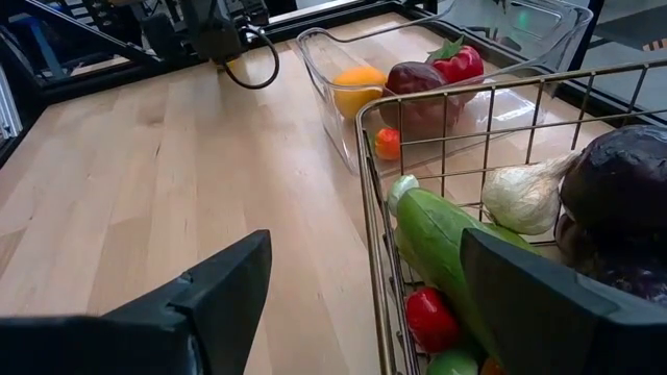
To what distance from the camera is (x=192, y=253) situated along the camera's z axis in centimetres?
29.7

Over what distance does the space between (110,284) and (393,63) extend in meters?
0.453

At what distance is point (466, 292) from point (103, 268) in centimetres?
29.9

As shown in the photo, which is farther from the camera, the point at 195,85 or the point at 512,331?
the point at 195,85

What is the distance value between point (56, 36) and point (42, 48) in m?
0.036

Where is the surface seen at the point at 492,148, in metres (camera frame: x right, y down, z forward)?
(0.160, -0.038, 0.340)

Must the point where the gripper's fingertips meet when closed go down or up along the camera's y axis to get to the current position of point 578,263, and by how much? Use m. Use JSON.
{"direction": "down", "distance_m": 0.026}

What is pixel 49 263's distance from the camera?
0.312 m

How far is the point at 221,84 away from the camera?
21.40 inches

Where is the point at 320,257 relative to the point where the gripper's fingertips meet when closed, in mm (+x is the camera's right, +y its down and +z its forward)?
(-20, 39, 166)

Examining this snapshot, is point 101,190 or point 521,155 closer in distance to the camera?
point 521,155

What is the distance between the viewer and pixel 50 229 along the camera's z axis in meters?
0.345

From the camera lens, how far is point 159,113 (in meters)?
0.500

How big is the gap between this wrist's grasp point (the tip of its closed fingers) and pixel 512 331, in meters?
0.046

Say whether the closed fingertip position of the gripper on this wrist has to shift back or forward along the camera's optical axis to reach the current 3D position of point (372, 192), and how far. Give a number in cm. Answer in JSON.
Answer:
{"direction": "forward", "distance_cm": 6.1}

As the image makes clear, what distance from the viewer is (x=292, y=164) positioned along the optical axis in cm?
36.7

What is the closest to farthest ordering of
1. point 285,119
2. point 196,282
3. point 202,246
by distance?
point 196,282, point 202,246, point 285,119

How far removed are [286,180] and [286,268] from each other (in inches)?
4.13

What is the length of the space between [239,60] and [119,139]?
26.3 centimetres

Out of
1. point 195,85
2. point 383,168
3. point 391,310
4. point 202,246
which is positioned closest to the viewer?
point 391,310

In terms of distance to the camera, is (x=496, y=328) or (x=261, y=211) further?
(x=261, y=211)

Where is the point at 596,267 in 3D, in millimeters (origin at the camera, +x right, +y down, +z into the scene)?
(146, 45, 186)

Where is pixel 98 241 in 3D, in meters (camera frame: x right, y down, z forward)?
(-0.225, 0.052, 0.323)

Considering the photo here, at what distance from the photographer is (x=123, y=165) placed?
41.0cm

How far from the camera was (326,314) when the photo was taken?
24.0cm

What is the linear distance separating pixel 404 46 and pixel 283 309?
1.524ft

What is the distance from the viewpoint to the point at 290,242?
0.955 feet
